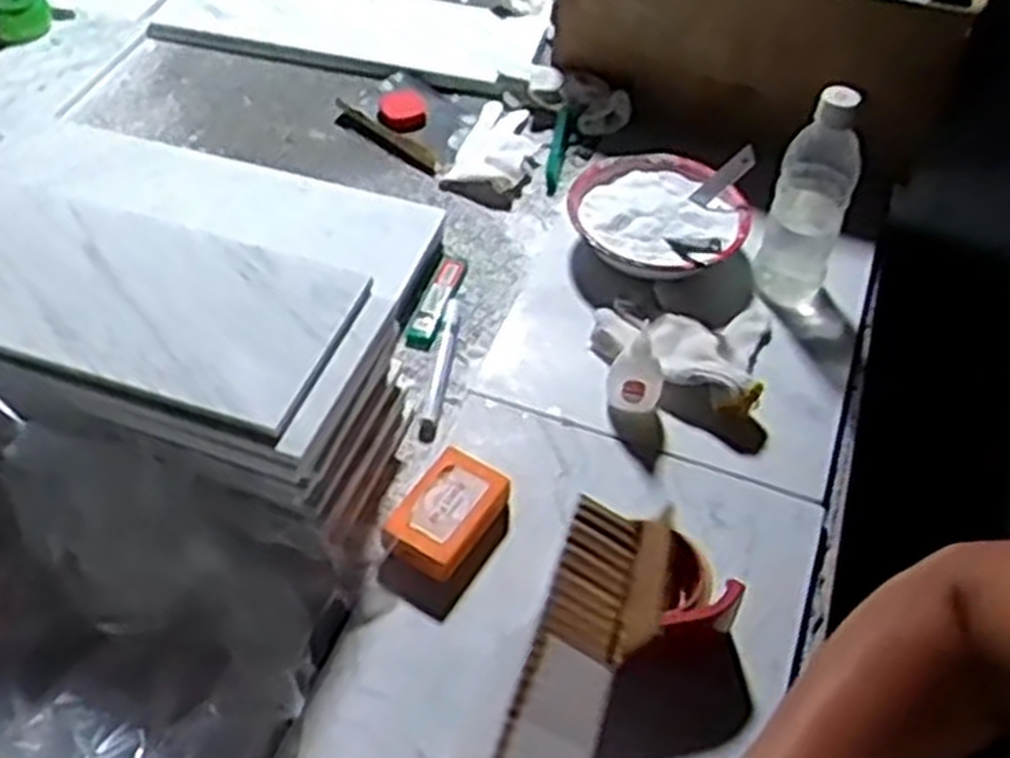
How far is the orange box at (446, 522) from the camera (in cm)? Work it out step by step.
Edge pixels: (488, 464), (409, 564)
True span parallel to the image plane ≈ 9.7 cm
Span in pixels = √((488 − 409)² + (564 − 464)²) = 127 px
Focal length ≈ 1040 px
Depth = focal length × true span ÷ span in pixels = 1040 × 9.7 ÷ 127 = 79.4 cm
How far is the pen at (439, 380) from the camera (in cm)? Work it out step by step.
Edge pixels: (457, 299), (424, 444)
True span parallel to the image plane ≈ 12.9 cm
Span in pixels = √((457 − 424)² + (444 − 299)²) = 149 px
Depth = focal length × true span ÷ span in pixels = 1040 × 12.9 ÷ 149 = 90.0 cm
